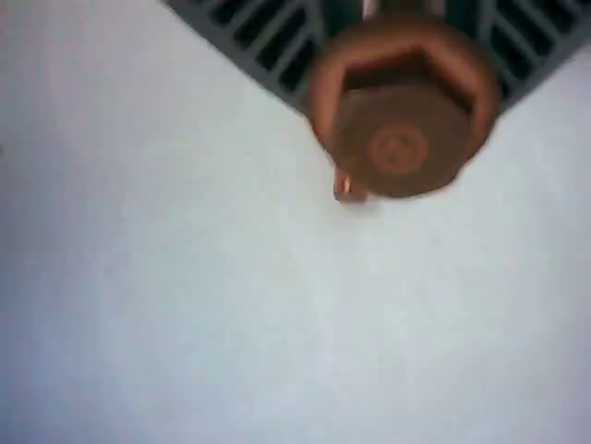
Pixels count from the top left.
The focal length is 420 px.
[request] distance from camera to the point at x=434, y=425?
[reply] 11.1 in
[request] From this vantage point, how far off is the point at x=475, y=417?
[reply] 11.0 in
[request] how far between the point at x=475, y=417 and the point at x=434, y=425
[reply] 1.1 in
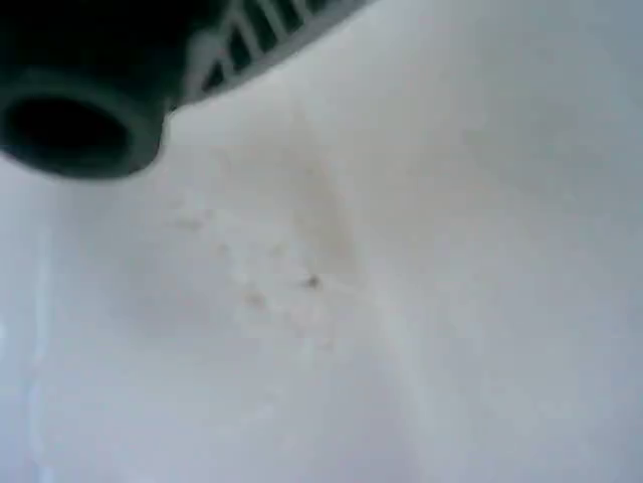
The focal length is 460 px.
[request] distance from camera to the point at x=487, y=183?
[reply] 6.1 in
[request] From this vantage point, how far off is the point at x=575, y=191?
[reply] 6.0 in
[request] how far between the point at x=487, y=183 and the point at x=428, y=186
[reply] 0.8 in
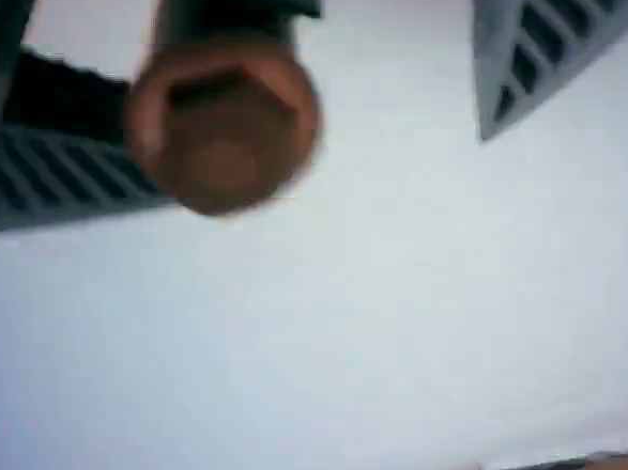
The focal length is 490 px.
[request] distance from camera to the point at x=86, y=385?
[reply] 8.1 in
[request] From this vantage point, how far off is the point at x=147, y=432?
[reply] 7.9 in
[request] how far between the point at x=86, y=385 and the point at x=115, y=398
[reply] 0.5 in
